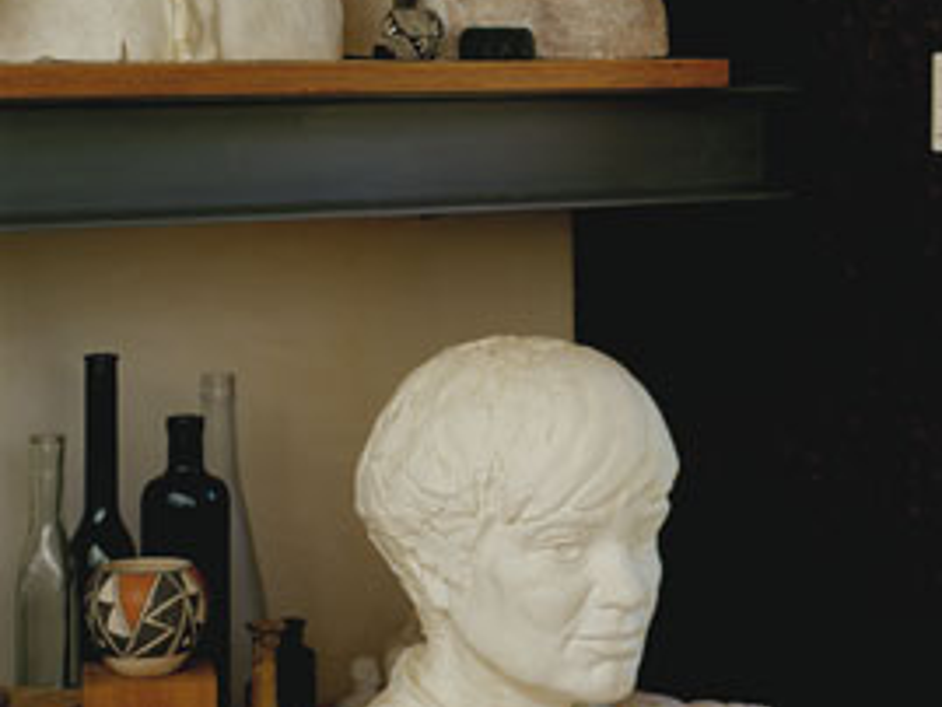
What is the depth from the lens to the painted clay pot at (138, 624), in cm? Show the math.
Opposite edges: (84, 616), (207, 616)
Real size across the line of sight ~ 11.7 cm
Apparent size = 207 - 84 = 123 px
Focal length ~ 2900 px
Depth = focal length * real size / apparent size = 2900 * 11.7 / 123 = 275.9 cm
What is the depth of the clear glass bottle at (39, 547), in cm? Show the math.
Opposite edges: (43, 433), (42, 690)
Real size across the line of sight ~ 26.8 cm
Apparent size = sqrt((43 - 42)**2 + (690 - 433)**2) = 257 px
Depth = focal length * real size / apparent size = 2900 * 26.8 / 257 = 302.4 cm
